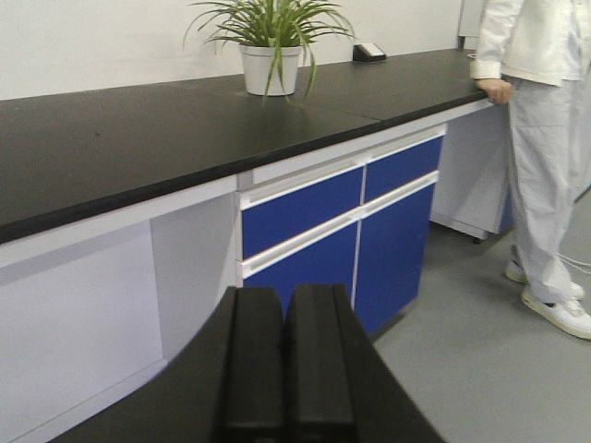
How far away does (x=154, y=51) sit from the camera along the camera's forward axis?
1402mm

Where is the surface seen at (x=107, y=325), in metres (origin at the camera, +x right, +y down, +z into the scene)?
(-0.444, 0.309, 1.147)

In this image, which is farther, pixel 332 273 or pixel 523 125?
pixel 523 125

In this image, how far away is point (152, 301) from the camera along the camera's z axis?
3.999 ft

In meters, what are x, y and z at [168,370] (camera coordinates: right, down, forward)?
(-0.021, 0.031, 0.084)

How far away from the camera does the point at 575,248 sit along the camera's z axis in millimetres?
2073

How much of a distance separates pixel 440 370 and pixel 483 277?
0.630m

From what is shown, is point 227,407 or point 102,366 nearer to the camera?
point 227,407

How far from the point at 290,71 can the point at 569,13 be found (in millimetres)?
923

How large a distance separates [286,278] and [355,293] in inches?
13.03

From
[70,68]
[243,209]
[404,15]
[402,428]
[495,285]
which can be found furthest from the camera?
[404,15]

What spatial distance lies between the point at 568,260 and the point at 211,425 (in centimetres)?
228.4

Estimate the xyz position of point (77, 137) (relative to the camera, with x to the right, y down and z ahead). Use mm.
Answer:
(-388, -119, 856)

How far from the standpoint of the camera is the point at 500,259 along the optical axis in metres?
2.014

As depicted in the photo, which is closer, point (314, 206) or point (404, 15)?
point (314, 206)

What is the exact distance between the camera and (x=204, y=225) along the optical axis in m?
0.942

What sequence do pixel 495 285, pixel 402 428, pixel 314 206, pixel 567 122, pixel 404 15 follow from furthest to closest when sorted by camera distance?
pixel 404 15 > pixel 495 285 > pixel 567 122 > pixel 314 206 > pixel 402 428

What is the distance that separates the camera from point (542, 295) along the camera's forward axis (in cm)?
161.3

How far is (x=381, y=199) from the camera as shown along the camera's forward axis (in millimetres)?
1208

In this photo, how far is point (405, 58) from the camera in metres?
2.232

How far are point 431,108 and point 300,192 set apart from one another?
0.481 m

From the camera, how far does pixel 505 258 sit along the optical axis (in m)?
2.023

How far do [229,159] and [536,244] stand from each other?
126.3cm
